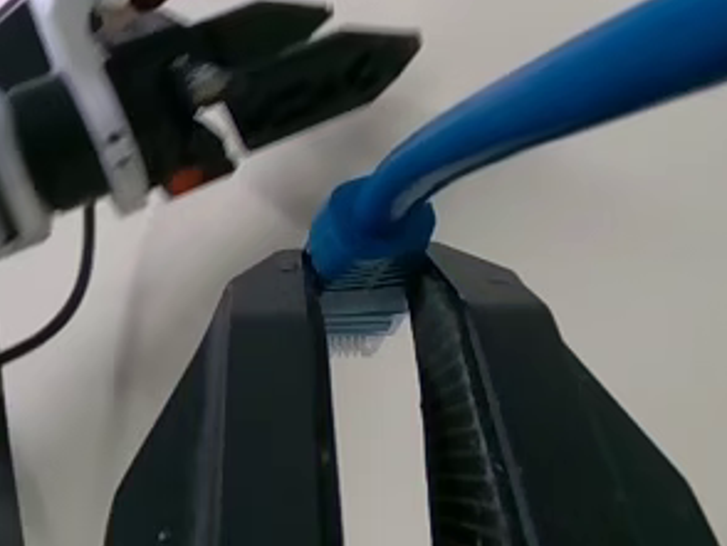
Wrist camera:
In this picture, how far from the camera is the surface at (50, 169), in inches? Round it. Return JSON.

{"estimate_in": 12}

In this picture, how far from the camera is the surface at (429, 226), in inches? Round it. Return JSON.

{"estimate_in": 3}

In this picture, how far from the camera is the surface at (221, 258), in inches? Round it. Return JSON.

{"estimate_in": 16}

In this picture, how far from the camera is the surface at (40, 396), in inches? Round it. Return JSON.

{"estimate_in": 17}

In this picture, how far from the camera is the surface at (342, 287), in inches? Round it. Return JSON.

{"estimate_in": 4}

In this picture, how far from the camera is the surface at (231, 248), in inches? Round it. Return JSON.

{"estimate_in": 16}

